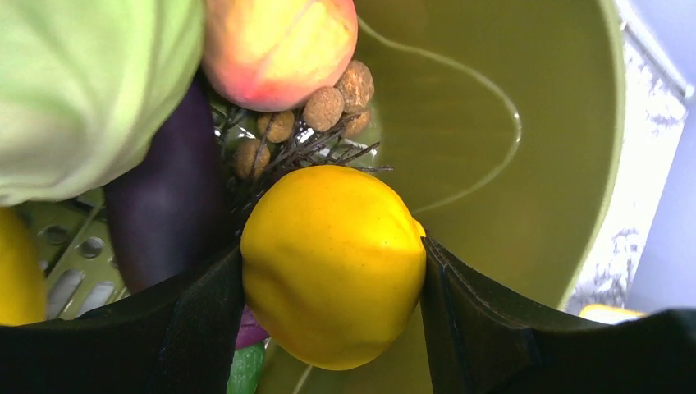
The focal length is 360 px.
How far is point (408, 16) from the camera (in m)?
0.168
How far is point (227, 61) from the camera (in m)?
0.138
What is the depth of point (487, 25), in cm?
14.6
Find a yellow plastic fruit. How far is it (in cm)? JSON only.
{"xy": [334, 250], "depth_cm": 10.6}
